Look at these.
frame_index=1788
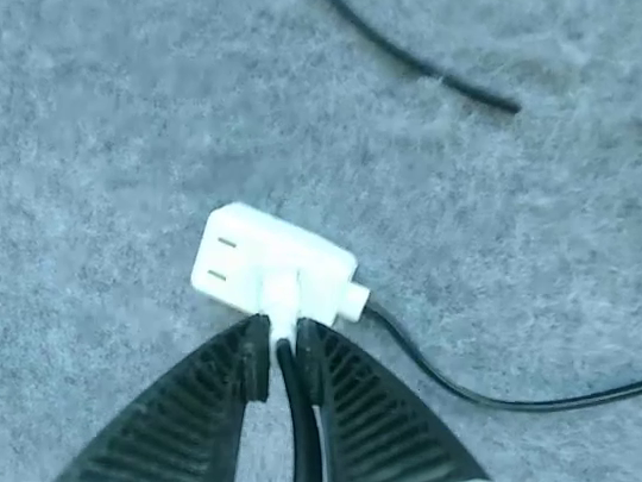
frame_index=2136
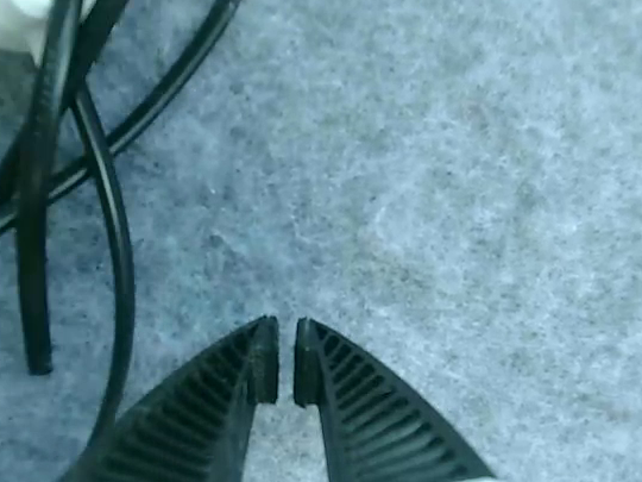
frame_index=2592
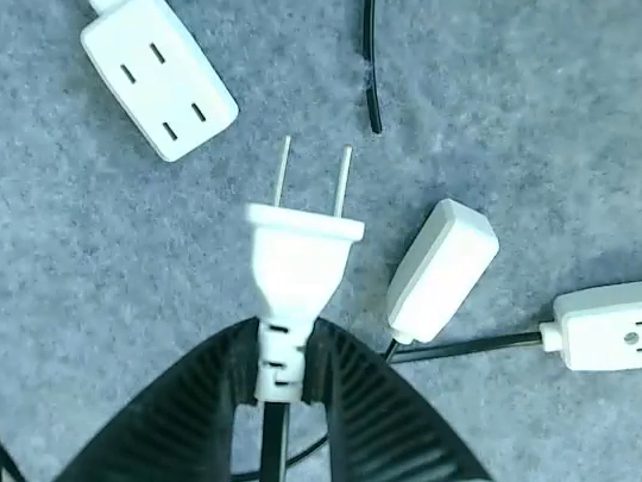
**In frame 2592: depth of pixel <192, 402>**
roughly 9.7 centimetres

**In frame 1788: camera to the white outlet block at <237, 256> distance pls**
roughly 17.5 centimetres

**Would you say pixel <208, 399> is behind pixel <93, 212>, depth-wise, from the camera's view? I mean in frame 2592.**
no

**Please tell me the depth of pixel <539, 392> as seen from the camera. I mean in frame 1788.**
roughly 17.3 centimetres

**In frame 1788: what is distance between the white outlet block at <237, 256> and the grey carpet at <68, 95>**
roughly 9.4 centimetres

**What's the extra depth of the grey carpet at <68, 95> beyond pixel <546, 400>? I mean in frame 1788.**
roughly 2.8 centimetres

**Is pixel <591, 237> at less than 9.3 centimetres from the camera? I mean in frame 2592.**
no

